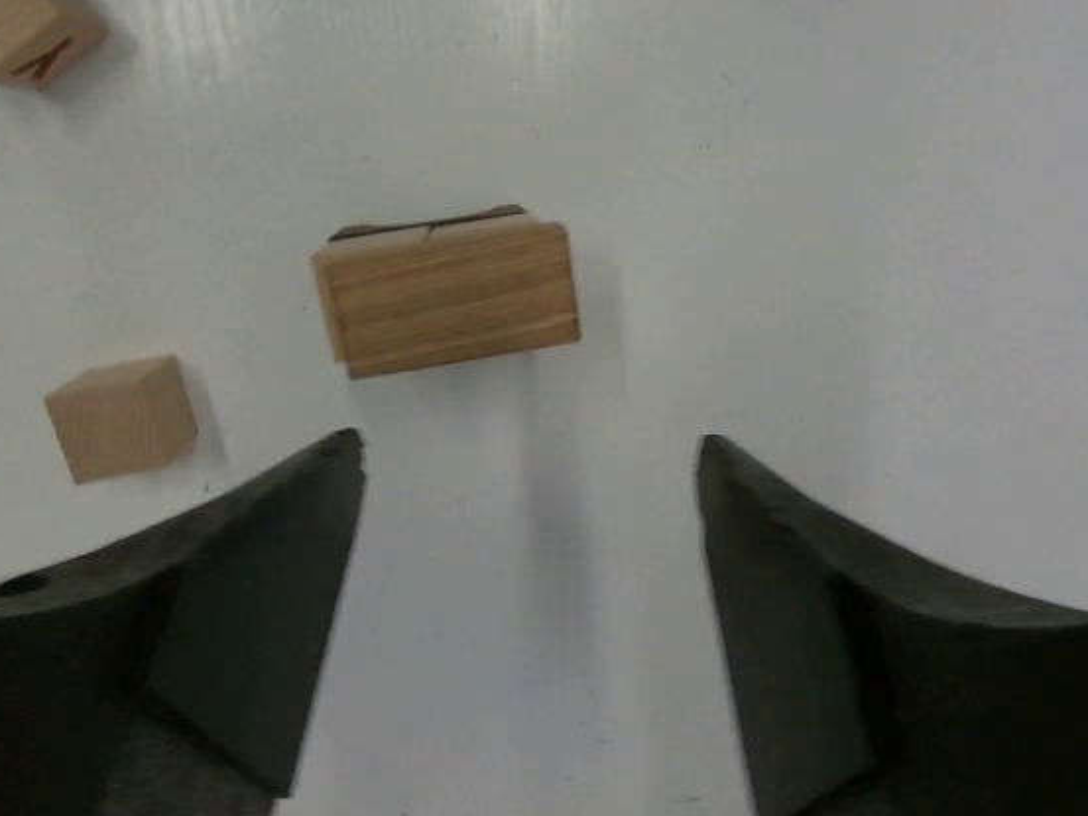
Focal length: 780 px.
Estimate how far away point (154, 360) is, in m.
0.25
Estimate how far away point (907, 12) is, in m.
0.26
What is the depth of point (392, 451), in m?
0.28
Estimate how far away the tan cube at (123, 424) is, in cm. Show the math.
Real size ≈ 3.5 cm
Edge pixels: (107, 367), (137, 470)
Size in the image = √((137 - 107)² + (470 - 367)²) = 107 px
Distance from the camera = focal length × real size / size in the image = 780 × 3.5 / 107 = 25.5 cm
